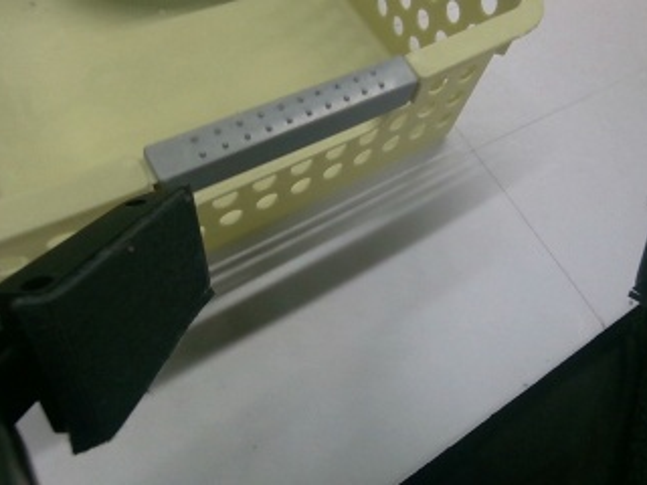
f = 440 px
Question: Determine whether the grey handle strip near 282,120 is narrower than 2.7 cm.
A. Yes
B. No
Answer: A

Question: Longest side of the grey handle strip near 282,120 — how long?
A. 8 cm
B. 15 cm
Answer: A

